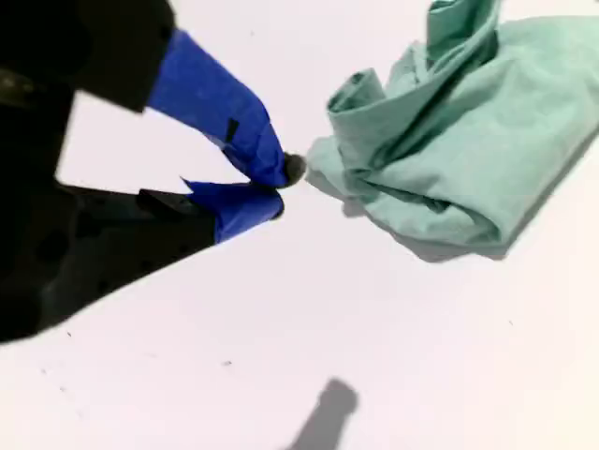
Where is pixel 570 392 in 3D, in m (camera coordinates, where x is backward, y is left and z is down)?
(-0.136, -0.082, 0.064)

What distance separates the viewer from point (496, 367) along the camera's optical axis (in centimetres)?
15.2

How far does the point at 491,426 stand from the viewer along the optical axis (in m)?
0.142

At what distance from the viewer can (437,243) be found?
194 mm

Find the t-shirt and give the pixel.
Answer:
(450,141)

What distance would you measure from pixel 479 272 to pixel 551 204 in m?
0.045

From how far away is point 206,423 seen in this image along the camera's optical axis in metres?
0.207

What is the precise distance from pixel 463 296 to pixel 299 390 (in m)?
0.089

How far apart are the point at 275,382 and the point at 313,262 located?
70mm

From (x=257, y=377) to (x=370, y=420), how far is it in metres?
0.067

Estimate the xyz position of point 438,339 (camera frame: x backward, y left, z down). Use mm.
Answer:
(-168, -49, 56)

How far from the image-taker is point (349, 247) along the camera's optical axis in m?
0.222

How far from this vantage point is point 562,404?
0.445ft

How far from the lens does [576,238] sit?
0.163 meters

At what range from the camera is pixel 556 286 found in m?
0.157

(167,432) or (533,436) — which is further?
(167,432)

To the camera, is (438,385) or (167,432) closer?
(438,385)
